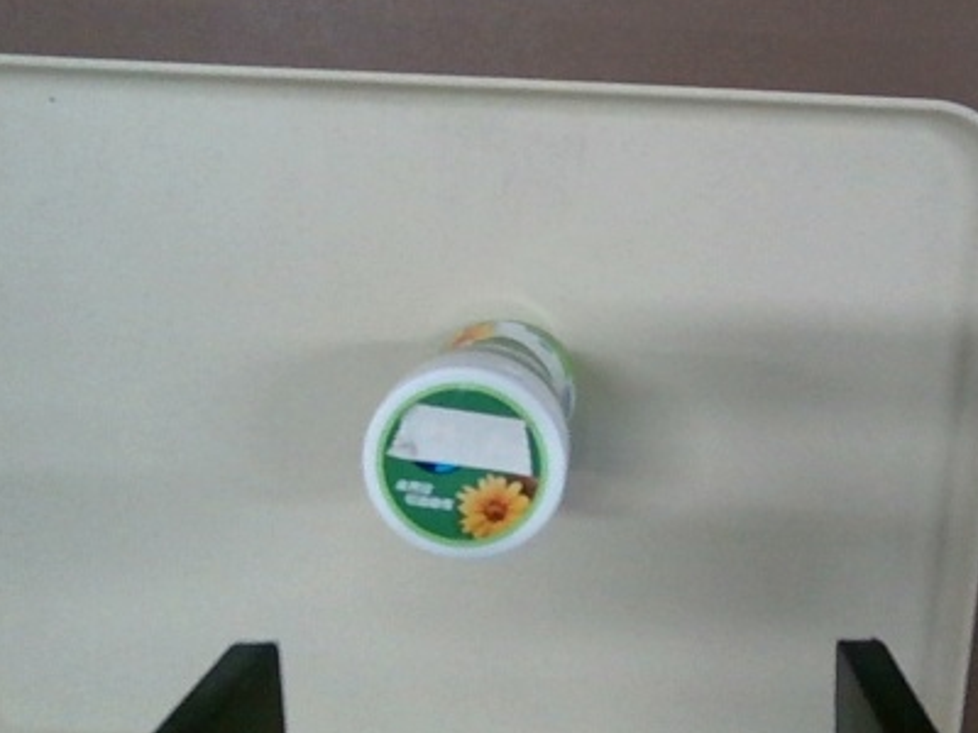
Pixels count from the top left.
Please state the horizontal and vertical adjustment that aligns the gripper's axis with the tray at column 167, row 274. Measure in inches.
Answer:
left 5.9, up 1.9
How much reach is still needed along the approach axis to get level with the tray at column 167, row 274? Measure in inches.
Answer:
7.0
